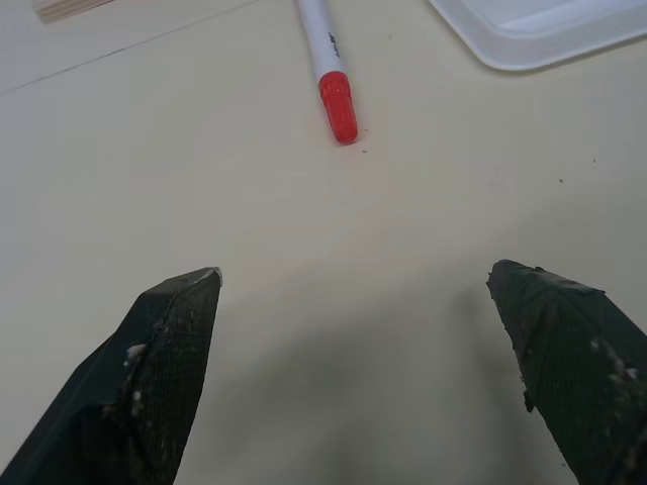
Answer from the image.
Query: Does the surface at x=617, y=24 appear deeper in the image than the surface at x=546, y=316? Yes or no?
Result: Yes.
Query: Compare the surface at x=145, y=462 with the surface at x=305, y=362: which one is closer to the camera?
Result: The nearer one is the surface at x=145, y=462.
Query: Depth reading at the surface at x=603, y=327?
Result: Around 6.5 centimeters.
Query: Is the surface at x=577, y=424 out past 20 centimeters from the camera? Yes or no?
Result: No.
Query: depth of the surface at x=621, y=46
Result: Roughly 17.2 centimeters from the viewpoint.
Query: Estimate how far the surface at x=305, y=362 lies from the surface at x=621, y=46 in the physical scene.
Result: Looks like 19.0 centimeters.
